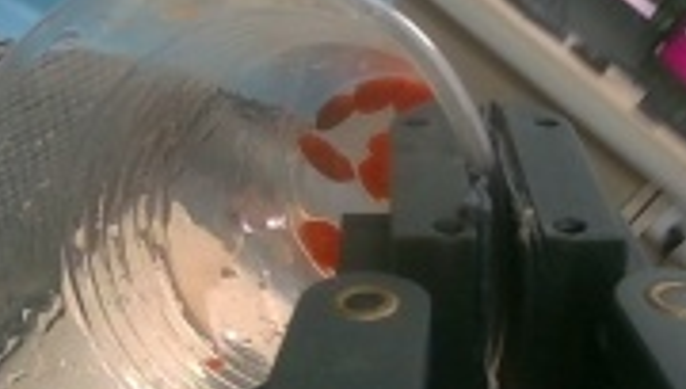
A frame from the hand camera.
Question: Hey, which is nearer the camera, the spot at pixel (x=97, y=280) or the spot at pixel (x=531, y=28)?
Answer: the spot at pixel (x=97, y=280)

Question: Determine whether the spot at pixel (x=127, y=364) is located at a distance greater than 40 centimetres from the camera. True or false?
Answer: false

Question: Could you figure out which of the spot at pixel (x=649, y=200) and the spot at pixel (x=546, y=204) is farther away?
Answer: the spot at pixel (x=649, y=200)

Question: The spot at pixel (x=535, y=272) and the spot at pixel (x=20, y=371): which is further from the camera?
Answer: the spot at pixel (x=20, y=371)

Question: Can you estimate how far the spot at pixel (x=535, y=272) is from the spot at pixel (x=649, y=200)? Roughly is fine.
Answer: 151 centimetres

